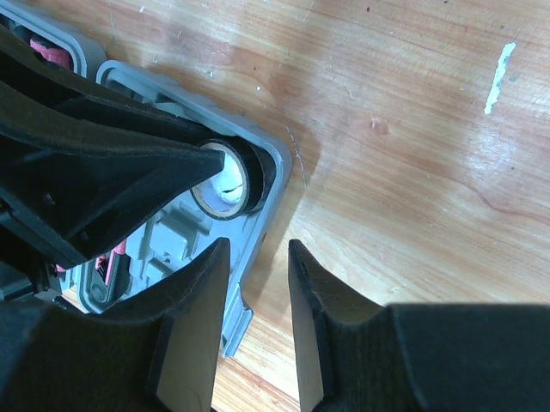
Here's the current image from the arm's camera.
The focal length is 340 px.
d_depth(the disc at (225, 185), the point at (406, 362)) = 0.145 metres
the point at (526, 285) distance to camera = 0.146 metres
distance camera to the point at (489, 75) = 0.129 metres
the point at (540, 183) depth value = 0.133 metres
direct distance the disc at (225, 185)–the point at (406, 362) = 0.152 metres
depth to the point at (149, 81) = 0.170 metres
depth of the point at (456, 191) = 0.147 metres
